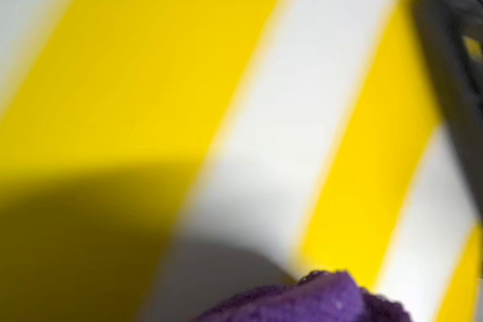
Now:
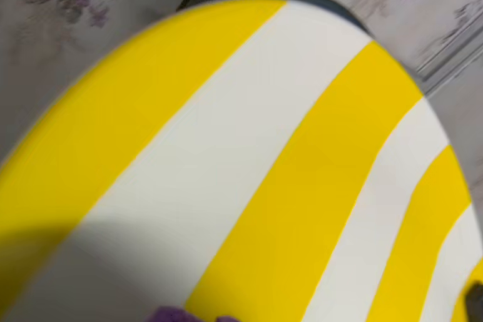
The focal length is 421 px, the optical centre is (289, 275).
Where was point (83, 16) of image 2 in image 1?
out of view
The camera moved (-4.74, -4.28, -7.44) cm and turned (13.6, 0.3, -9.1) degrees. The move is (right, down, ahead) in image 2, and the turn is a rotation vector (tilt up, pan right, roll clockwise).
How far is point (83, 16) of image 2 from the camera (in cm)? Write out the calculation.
Same point in image 1: out of view, so can't triangulate
Estimated depth ≈ 41.8 cm
